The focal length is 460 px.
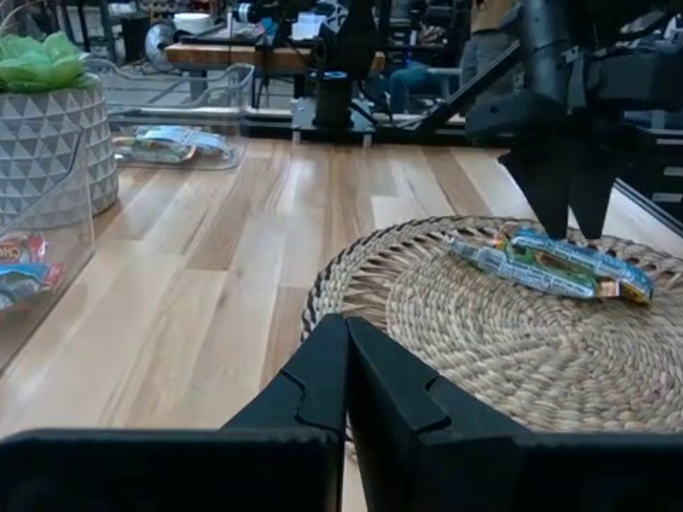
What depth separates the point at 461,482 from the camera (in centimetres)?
4.7

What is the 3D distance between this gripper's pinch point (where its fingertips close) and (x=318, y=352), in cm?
2.8

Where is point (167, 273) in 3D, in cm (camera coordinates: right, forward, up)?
(-14.8, 38.1, -1.5)

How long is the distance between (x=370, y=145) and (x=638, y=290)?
0.436m

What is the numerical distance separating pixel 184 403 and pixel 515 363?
0.213 meters

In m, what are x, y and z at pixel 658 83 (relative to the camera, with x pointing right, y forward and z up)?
(0.223, 0.341, 0.122)

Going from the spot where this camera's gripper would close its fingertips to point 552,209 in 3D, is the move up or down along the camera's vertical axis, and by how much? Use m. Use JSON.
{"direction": "up", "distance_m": 0.057}

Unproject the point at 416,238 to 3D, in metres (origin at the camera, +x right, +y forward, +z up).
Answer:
(0.071, 0.453, 0.017)

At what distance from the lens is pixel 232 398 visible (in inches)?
10.74

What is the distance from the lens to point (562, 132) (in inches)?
14.20

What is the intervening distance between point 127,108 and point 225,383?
25.35 inches

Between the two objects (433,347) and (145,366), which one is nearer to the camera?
(145,366)

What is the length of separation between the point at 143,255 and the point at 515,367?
316 millimetres

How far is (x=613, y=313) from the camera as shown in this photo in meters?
0.368

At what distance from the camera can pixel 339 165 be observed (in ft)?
2.065

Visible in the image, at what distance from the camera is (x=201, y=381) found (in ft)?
0.928

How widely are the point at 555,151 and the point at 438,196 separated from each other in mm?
193

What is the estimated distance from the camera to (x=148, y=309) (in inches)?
13.32

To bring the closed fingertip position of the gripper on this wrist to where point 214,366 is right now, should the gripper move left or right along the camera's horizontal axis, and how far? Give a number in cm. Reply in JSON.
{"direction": "left", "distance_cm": 8.5}

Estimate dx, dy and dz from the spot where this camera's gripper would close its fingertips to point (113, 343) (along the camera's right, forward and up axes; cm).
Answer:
(-15.9, 19.5, -4.0)

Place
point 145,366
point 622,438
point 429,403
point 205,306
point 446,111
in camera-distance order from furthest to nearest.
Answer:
point 446,111 → point 205,306 → point 145,366 → point 429,403 → point 622,438

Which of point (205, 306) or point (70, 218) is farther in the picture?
point (70, 218)

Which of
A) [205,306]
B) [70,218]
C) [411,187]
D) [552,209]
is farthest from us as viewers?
[411,187]

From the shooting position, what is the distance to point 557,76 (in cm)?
38.4

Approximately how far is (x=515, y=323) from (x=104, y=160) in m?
0.412

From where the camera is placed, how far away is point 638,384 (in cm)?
30.3

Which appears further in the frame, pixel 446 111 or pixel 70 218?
pixel 446 111
